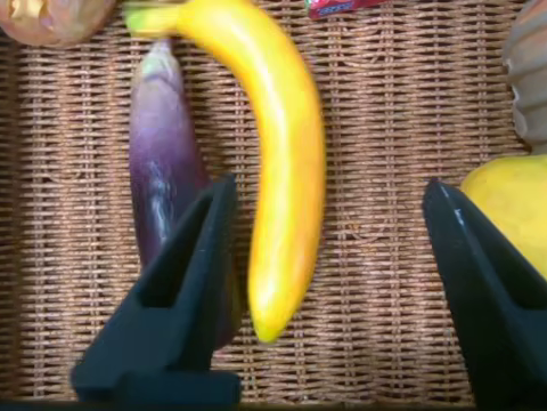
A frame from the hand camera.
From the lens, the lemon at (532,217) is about 143 mm away.
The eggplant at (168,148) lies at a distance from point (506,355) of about 149 mm.
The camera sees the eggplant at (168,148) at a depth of 172 mm.
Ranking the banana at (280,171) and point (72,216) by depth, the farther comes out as point (72,216).
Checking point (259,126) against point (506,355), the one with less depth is point (506,355).
